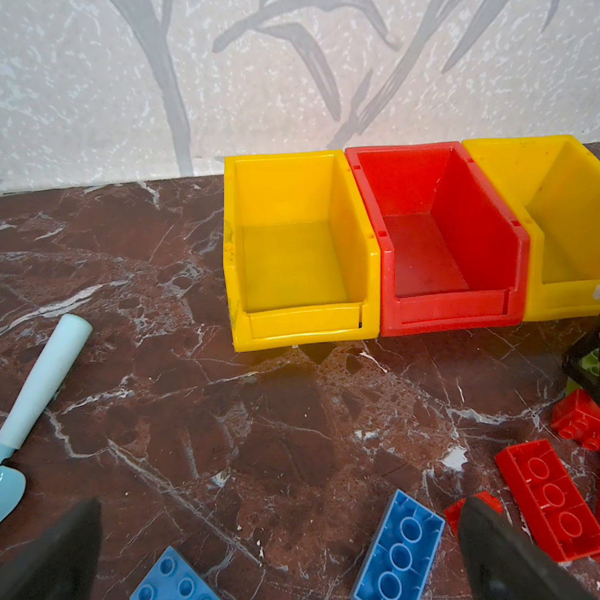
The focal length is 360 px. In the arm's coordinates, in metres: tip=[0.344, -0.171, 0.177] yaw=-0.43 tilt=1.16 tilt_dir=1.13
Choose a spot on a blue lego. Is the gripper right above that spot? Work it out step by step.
Blue lego: pixel (397, 565)
Going straight down, the gripper lands at: (274, 584)
Gap right in the picture ≈ 0.073 m
Gap up in the picture ≈ 0.007 m
Picture right, in the arm's axes = (cos(yaw), sin(yaw)) = (cos(-0.43), sin(-0.43)) = (0.909, -0.417)
Picture up, in the arm's axes = (-sin(yaw), cos(yaw)) = (0.417, 0.909)
Move = gap right × picture right + gap up × picture up = 0.073 × (0.909, -0.417) + 0.007 × (0.417, 0.909) = (0.069, -0.024) m
Target = tip + move = (0.344, -0.171) + (0.069, -0.024) = (0.413, -0.195) m
Distance to move = √(0.069² + (-0.024)²) = 0.073 m
Lined up (within 0.02 m)? 0.073 ≥ 0.02, so no
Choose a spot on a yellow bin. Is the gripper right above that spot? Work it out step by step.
Yellow bin: pixel (300, 244)
Going straight down, the gripper lands at: (274, 584)
Gap right in the picture ≈ 0.027 m
Gap up in the picture ≈ 0.283 m
Picture right, in the arm's axes = (cos(yaw), sin(yaw)) = (cos(-0.43), sin(-0.43)) = (0.909, -0.417)
Picture up, in the arm's axes = (-sin(yaw), cos(yaw)) = (0.417, 0.909)
Move = gap right × picture right + gap up × picture up = 0.027 × (0.909, -0.417) + 0.283 × (0.417, 0.909) = (0.143, 0.246) m
Target = tip + move = (0.344, -0.171) + (0.143, 0.246) = (0.487, 0.075) m
Distance to move = √(0.143² + 0.246²) = 0.285 m
Lined up (within 0.02 m)? 0.285 ≥ 0.02, so no
